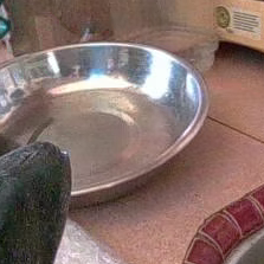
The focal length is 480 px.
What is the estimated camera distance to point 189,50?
16.47 inches

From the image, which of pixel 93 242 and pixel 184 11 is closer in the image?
pixel 93 242

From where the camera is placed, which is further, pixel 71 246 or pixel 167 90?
pixel 167 90

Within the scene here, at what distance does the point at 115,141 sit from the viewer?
33.3 cm

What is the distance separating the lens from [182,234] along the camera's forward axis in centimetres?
23.9

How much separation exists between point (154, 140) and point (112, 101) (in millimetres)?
66

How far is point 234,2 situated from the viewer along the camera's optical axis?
40.6 cm

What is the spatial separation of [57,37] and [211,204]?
242 mm

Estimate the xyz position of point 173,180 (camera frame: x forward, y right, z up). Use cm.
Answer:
(28.3, 2.5, -2.9)

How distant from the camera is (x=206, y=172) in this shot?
0.287 metres

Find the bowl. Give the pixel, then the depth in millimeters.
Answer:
(91, 103), 375 millimeters

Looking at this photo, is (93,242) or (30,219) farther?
(93,242)

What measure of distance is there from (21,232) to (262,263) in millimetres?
207

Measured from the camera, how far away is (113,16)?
0.431m

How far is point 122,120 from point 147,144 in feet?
0.137

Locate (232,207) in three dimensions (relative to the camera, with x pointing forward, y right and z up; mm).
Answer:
(253, 54, -41)

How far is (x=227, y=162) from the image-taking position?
0.293m

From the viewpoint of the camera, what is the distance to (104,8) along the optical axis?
0.429 metres
